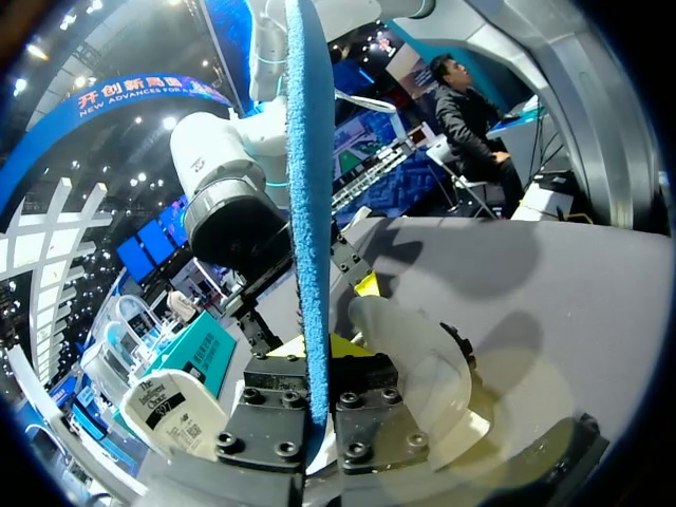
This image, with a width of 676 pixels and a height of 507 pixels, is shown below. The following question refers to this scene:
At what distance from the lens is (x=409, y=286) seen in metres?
0.305

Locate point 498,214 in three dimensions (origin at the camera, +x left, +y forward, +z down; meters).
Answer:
(-1.209, 1.265, -0.273)

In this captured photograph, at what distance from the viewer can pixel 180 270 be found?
511.7 cm

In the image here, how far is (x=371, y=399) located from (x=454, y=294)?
0.209 m

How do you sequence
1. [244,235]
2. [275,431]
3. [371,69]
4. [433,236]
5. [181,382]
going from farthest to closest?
[371,69] > [433,236] > [244,235] > [181,382] > [275,431]

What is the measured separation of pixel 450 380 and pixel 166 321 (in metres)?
6.235

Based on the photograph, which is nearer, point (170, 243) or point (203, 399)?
point (203, 399)

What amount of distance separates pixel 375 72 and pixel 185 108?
164.69 inches

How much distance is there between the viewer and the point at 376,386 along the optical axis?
0.069m

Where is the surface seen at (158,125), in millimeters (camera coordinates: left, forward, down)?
(3787, 3224, -2822)

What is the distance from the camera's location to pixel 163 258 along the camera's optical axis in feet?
15.862

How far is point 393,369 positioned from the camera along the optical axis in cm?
7.6

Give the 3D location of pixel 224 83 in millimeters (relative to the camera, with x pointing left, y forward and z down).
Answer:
(2349, 3485, -3747)

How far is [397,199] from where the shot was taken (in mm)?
2351

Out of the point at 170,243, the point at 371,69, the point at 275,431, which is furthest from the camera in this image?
the point at 170,243

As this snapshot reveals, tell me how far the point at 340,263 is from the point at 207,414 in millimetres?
154

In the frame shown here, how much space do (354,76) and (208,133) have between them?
318.7 centimetres

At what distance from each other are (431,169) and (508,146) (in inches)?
64.47

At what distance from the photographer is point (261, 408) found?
0.056 m

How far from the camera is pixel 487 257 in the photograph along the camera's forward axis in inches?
9.00

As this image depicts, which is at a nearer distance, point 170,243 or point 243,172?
point 243,172

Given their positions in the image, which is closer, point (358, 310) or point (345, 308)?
point (358, 310)

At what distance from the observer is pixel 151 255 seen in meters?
4.664
